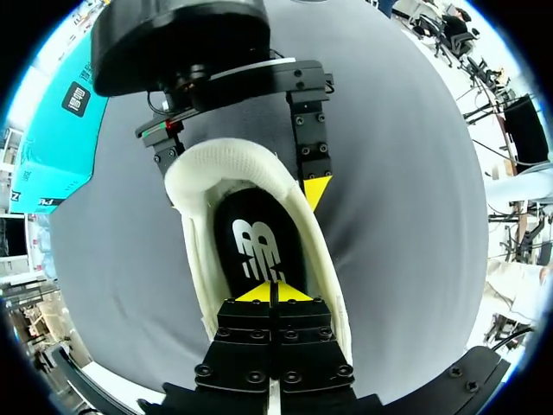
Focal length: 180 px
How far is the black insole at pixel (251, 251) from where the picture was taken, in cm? 12.5 cm
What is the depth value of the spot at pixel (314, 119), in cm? 10.2 cm
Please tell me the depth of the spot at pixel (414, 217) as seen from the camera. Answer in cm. 16.6 cm
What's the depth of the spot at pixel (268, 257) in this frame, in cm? 12.5 cm
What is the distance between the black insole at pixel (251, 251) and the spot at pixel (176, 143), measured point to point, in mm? 94 mm
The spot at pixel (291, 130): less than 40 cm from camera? yes
